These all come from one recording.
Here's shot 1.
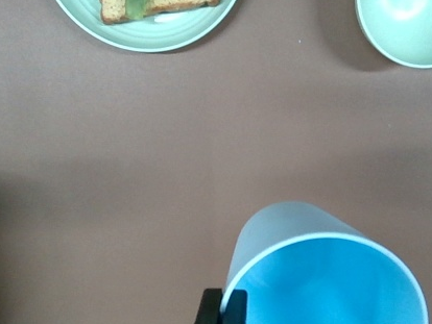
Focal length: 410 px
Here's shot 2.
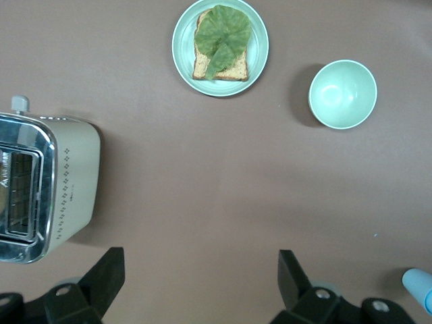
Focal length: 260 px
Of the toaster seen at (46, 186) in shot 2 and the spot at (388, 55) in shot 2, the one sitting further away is the spot at (388, 55) in shot 2.
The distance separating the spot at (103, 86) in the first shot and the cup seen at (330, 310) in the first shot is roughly 13.2 inches.
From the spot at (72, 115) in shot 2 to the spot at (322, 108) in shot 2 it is 21.6 inches.
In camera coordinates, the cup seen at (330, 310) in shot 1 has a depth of 7.9 inches.
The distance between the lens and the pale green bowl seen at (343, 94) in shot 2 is 22.0 inches.
